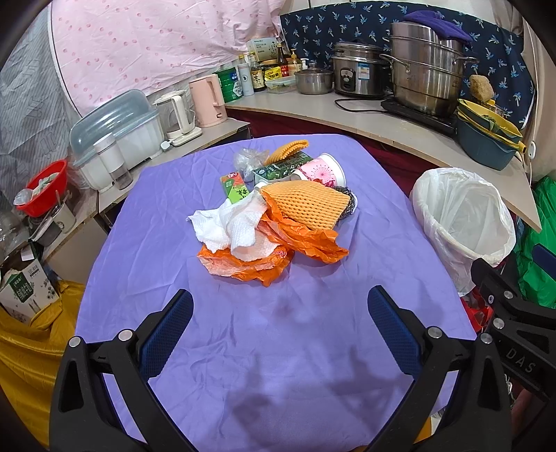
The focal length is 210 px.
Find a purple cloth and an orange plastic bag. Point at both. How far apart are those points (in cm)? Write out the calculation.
Purple cloth: pixel (290, 366), depth ~ 20.6 cm
Orange plastic bag: pixel (221, 263), depth ~ 28.1 cm
Difference in the image plane ~ 14.3 cm
Depth difference = 28.1 - 20.6 = 7.5 cm
Straight-line distance = sqrt(difference in the image plane**2 + depth difference**2) = sqrt(14.3**2 + 7.5**2) = 16.1 cm
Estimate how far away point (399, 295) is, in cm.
24.5
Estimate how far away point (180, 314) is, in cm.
9.0
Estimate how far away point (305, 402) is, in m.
0.173
